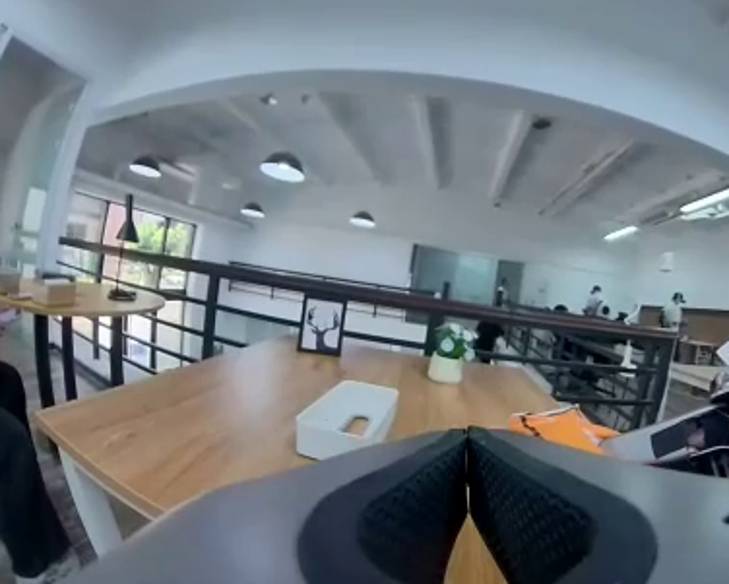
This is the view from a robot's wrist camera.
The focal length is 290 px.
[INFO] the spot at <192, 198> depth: 566 cm
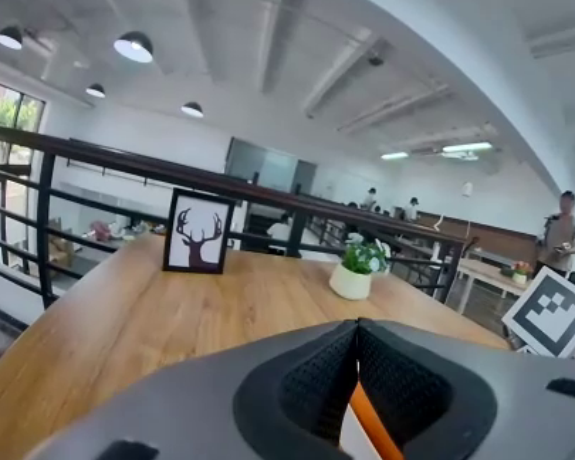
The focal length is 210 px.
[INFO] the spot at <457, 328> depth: 46 cm
